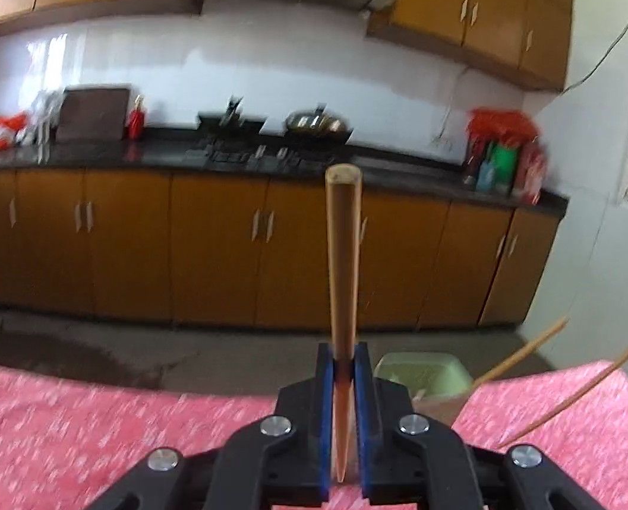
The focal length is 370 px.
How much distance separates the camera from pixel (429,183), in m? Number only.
1.674
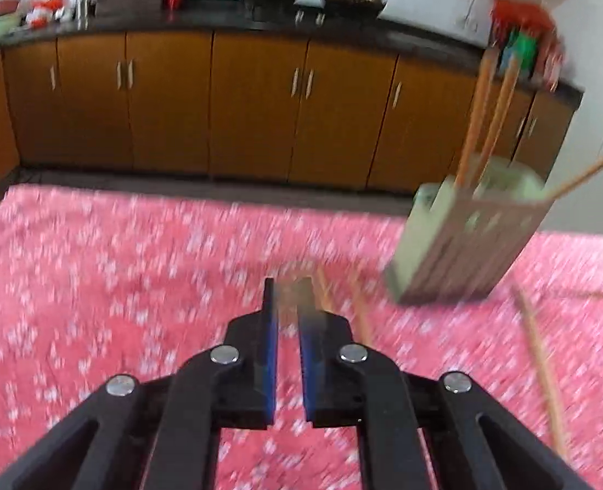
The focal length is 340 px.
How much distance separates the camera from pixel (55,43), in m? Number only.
1.012
